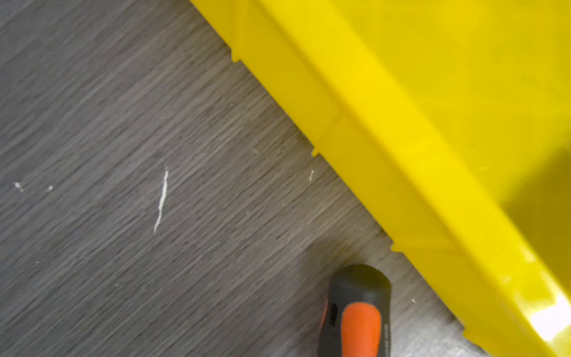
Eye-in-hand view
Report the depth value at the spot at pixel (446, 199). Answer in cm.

7.2 centimetres

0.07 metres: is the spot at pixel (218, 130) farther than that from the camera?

yes

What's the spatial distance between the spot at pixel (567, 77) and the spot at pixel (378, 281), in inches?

4.5 inches

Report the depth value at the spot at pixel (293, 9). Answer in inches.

2.9 inches

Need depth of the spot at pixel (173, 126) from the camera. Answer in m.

0.142 metres

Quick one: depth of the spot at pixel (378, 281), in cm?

12.1 centimetres

